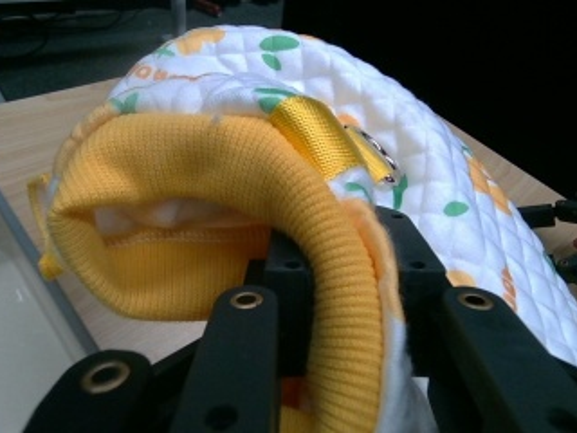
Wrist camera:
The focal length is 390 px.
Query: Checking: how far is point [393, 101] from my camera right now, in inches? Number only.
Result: 5.0
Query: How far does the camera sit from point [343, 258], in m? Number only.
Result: 0.073
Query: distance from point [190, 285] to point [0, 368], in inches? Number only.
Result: 8.1
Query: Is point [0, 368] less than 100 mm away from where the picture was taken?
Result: no
